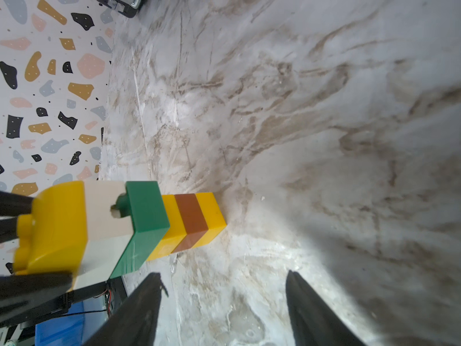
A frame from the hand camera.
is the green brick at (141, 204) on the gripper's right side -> No
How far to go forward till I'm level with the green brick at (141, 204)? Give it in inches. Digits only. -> 1.1
